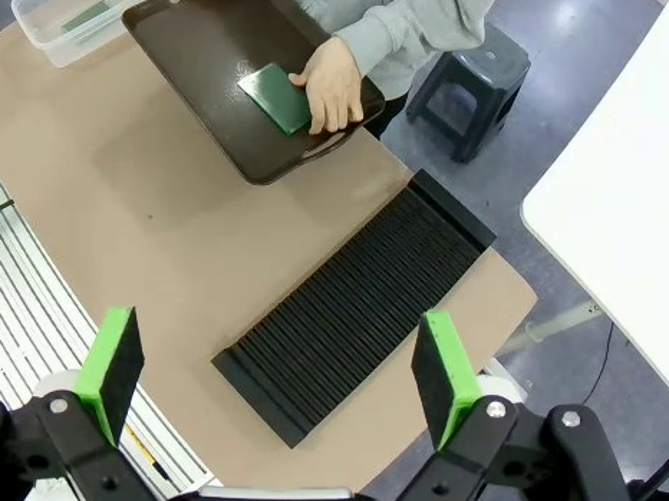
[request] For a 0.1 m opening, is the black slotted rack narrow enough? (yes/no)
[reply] no
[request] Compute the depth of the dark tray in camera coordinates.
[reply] The dark tray has a depth from the camera of 0.82 m.
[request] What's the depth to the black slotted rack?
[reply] From the lens, the black slotted rack is about 0.78 m away.
